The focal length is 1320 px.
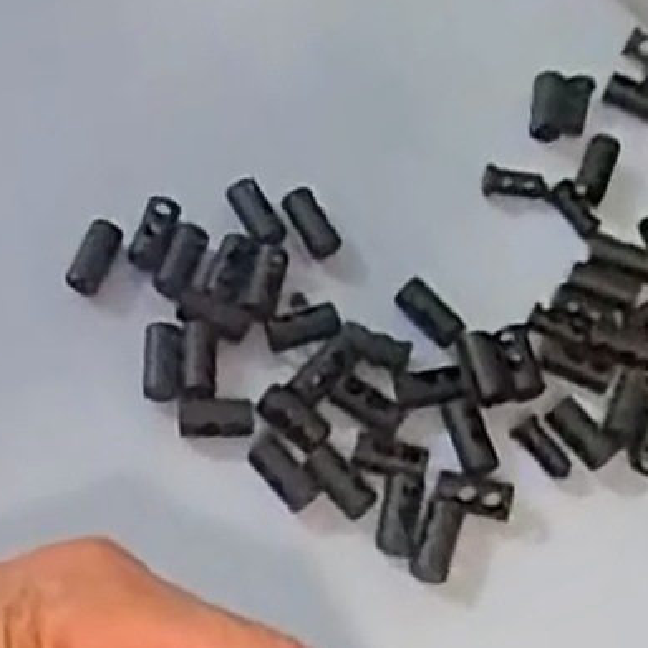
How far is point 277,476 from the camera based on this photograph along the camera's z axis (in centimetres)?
30.6

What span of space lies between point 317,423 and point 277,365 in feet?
0.062

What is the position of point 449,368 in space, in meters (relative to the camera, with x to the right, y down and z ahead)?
(0.031, 0.011, 0.323)

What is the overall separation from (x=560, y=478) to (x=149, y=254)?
11.5 cm

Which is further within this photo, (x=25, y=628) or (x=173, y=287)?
(x=173, y=287)

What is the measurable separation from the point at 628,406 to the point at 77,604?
0.153 m

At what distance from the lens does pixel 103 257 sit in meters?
0.332

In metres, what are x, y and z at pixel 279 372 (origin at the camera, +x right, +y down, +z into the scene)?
(-0.011, 0.012, 0.322)

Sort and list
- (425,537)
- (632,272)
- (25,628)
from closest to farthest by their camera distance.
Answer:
(25,628) < (425,537) < (632,272)

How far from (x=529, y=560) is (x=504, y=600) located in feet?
0.038

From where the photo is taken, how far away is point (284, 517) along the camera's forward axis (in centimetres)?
30.9

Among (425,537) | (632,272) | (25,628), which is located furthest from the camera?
(632,272)

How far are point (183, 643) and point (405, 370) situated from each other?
113 mm

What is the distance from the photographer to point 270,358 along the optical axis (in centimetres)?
32.4

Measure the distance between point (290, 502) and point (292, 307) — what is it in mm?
53

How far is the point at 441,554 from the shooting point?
0.301m

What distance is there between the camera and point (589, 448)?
1.046 ft

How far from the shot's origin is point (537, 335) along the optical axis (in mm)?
332

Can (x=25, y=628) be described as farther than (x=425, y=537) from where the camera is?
No

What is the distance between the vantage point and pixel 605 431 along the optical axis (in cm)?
32.0

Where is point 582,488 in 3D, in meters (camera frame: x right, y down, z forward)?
(0.062, 0.039, 0.316)

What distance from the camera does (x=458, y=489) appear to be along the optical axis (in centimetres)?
30.8
